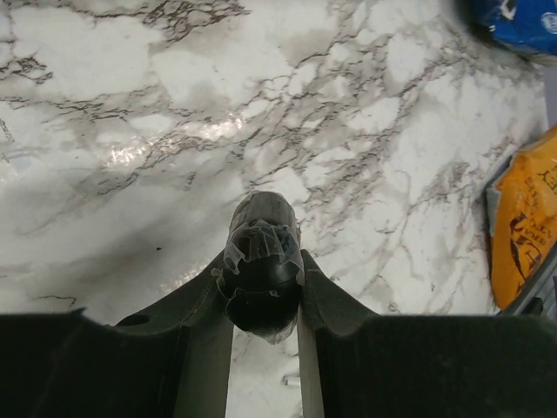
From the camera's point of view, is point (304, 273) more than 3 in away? Yes
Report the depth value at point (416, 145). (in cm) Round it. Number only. 33
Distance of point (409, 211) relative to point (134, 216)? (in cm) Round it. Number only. 25
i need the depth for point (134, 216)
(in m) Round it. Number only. 0.18
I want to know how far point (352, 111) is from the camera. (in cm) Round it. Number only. 27
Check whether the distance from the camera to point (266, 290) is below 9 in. Yes
